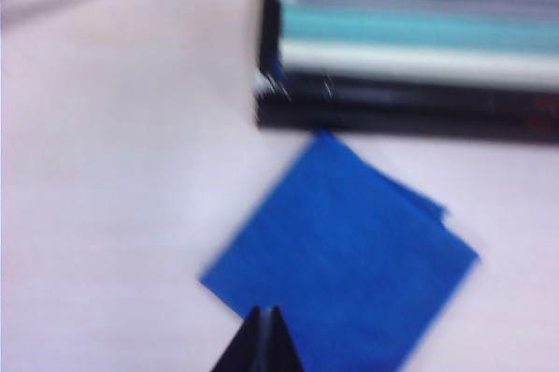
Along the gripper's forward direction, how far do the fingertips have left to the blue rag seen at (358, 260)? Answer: 17.4 centimeters.
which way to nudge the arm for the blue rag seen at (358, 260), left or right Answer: Right.
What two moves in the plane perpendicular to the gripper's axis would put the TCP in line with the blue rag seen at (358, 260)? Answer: Right 4.7 centimeters; down 16.6 centimeters.
